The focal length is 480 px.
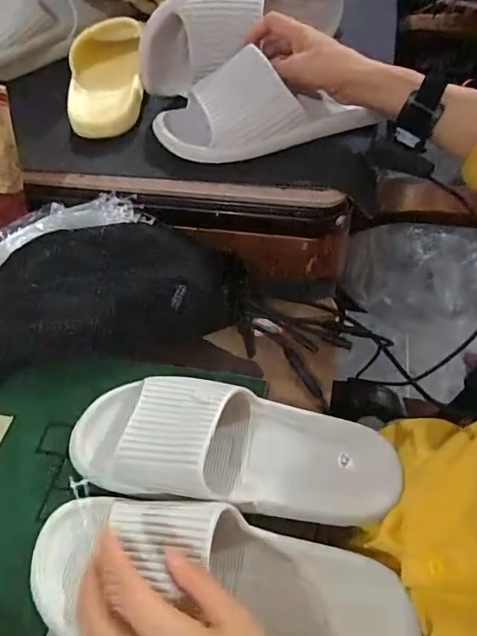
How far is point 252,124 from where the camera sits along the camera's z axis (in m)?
0.499

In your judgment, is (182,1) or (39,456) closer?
(39,456)

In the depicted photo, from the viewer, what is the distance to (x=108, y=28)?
0.600 meters

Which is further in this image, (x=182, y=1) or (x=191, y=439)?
(x=182, y=1)

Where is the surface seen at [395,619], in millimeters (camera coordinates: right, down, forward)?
(106, 205, 327)

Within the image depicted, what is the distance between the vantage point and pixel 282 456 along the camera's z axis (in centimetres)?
41.4

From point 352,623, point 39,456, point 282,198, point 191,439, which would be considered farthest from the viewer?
point 282,198

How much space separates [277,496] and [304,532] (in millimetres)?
38

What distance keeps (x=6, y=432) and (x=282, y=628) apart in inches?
11.83

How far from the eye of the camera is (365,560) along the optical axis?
0.358 metres

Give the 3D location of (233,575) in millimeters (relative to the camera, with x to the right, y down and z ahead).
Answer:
(-3, 190, 355)

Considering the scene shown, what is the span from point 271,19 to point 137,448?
17.76 inches

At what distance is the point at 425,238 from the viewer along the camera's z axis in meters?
0.726

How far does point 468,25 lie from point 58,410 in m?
1.211

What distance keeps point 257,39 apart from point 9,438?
48.2 centimetres

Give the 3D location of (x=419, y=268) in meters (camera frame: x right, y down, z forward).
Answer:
(0.281, -0.077, 0.745)

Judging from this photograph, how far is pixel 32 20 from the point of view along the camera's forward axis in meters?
0.629

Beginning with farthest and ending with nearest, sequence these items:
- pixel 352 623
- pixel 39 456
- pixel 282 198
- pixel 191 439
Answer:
pixel 282 198, pixel 39 456, pixel 191 439, pixel 352 623

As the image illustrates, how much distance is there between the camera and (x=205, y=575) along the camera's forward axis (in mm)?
310

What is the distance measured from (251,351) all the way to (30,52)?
0.512 meters

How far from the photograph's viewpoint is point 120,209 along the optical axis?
1.684 feet

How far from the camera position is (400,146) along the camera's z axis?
1.645 ft

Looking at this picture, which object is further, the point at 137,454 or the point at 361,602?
the point at 137,454
